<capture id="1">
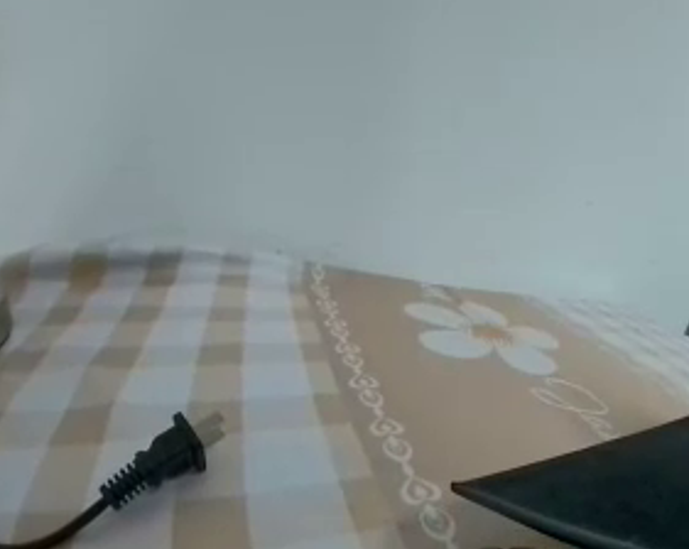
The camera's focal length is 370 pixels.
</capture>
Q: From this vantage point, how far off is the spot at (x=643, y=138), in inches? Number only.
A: 20.9
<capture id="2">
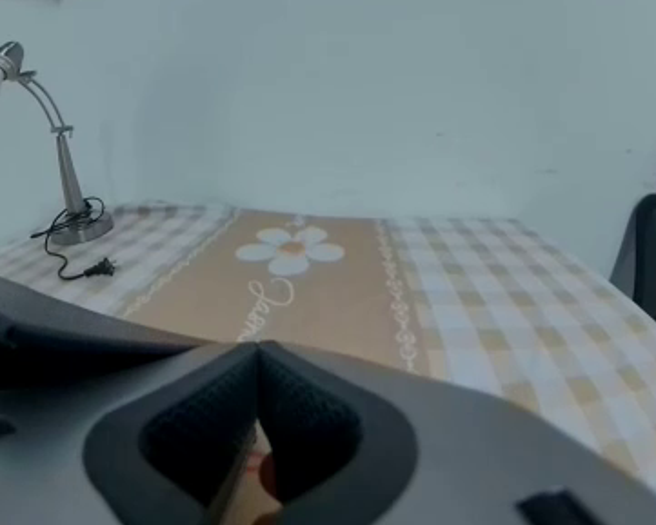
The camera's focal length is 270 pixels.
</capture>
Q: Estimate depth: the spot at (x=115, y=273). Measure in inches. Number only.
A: 13.6
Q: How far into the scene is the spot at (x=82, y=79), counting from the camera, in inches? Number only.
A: 17.4
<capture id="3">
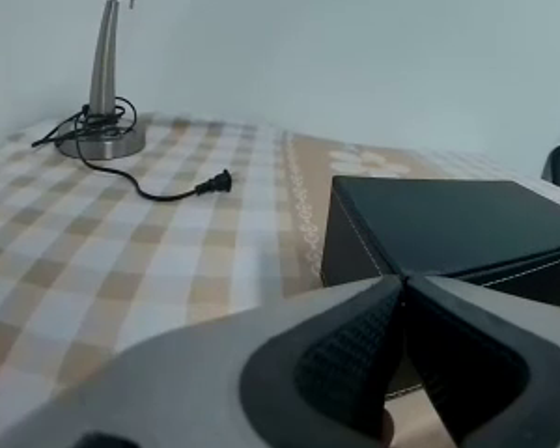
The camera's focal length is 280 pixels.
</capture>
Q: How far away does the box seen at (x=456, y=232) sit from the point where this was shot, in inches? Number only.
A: 5.7
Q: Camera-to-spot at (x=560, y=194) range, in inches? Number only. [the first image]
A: 20.9
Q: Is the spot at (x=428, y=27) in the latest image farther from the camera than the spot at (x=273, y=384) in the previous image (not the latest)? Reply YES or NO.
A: YES
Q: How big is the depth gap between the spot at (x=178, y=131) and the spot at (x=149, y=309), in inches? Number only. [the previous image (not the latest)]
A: 9.3
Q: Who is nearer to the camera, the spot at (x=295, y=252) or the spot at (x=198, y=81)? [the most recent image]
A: spot at (x=295, y=252)
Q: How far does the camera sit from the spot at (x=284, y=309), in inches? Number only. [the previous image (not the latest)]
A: 12.5
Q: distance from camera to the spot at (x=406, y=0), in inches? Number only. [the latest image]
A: 19.6
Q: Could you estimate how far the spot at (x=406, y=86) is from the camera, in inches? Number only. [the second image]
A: 18.8
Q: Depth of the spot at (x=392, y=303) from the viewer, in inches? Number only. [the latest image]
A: 3.9
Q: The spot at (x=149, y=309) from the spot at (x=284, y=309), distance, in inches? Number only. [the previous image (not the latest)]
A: 6.5
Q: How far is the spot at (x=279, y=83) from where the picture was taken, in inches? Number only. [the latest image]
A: 24.1
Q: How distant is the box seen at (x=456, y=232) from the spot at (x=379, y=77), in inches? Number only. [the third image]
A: 23.9
